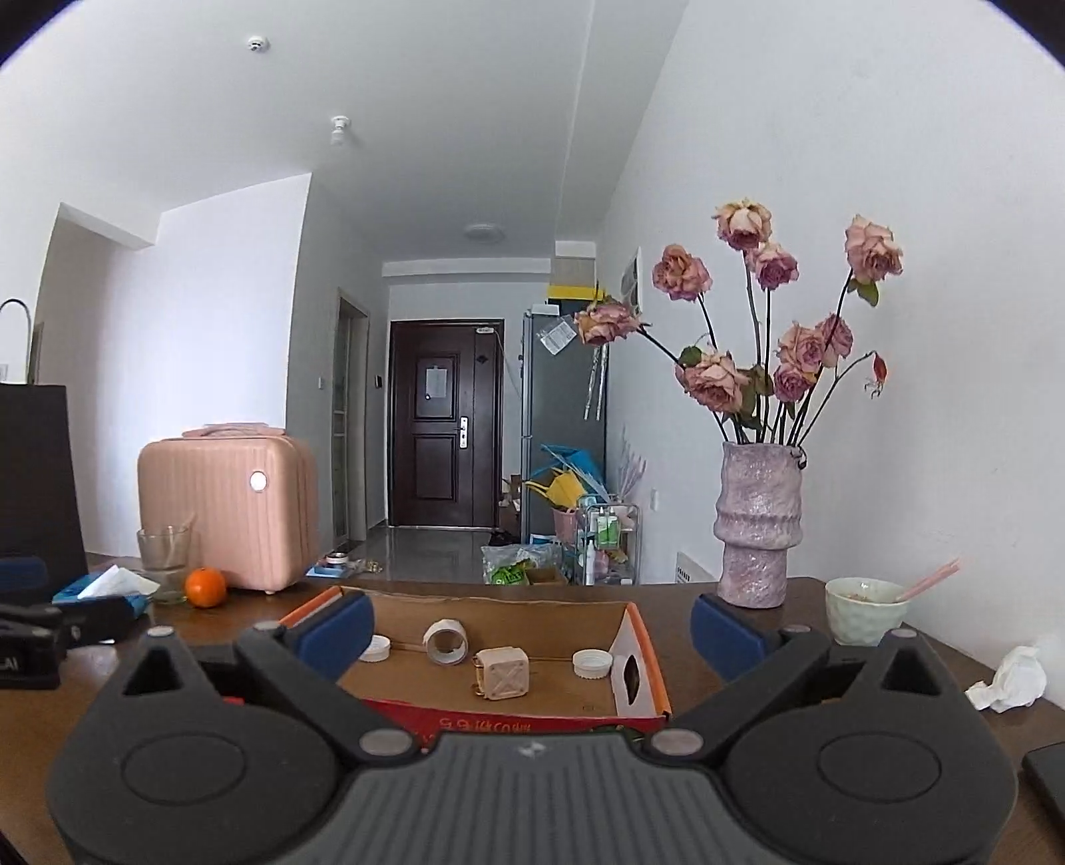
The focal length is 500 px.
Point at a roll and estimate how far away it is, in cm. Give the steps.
Pixel: (446, 641)
Edges: (424, 647), (466, 637)
Span in the image = sqrt((466 - 424)**2 + (647 - 637)**2) = 43 px
Actual span ~ 4.5 cm
Distance = focal length * actual span / span in the image = 500 * 4.5 / 43 = 52.3 cm
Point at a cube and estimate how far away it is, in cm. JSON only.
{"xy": [504, 674], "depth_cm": 41.9}
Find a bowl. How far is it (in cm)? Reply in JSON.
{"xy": [866, 609], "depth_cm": 45.4}
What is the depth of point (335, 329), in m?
3.395
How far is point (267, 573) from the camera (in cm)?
64.2
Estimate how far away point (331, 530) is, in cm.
355.6
